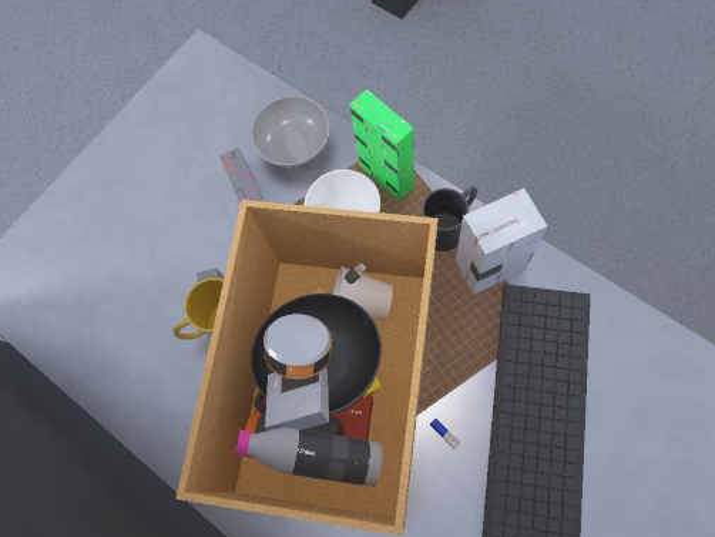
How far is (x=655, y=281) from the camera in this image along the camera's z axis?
181.7 centimetres

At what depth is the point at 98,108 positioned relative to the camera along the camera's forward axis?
2.189m

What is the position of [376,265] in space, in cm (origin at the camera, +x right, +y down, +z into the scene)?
(3.0, -0.4, 97.8)

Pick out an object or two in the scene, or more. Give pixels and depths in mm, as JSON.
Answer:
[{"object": "box", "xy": [383, 144], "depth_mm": 923}, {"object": "cup", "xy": [366, 294], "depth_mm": 929}, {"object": "bowl", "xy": [289, 131], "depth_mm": 1118}]

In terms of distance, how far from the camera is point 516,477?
34.57 inches

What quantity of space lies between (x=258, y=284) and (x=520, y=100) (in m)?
1.436

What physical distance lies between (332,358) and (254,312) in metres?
0.135

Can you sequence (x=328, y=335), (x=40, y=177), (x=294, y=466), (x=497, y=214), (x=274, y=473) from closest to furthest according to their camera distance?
1. (x=294, y=466)
2. (x=328, y=335)
3. (x=497, y=214)
4. (x=274, y=473)
5. (x=40, y=177)

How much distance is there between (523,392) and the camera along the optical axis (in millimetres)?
917

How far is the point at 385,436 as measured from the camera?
36.45 inches

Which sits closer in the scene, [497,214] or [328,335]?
[328,335]

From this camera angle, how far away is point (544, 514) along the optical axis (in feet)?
2.818

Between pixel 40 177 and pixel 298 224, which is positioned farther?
pixel 40 177

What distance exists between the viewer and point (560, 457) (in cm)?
88.2

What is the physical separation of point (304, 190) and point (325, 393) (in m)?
0.420

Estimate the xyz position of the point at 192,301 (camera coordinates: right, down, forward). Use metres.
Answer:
(-0.245, 0.049, 0.933)

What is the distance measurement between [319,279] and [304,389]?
0.899 ft

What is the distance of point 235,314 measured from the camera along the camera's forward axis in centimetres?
83.2
